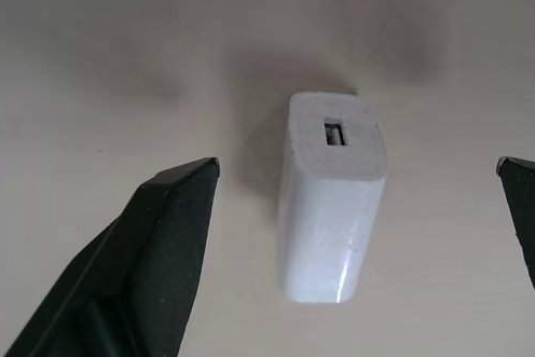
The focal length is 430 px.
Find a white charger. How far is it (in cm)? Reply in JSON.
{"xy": [334, 154], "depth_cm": 10.4}
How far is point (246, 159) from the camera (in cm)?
13.7
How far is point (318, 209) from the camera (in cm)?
10.5
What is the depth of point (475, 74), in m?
0.123
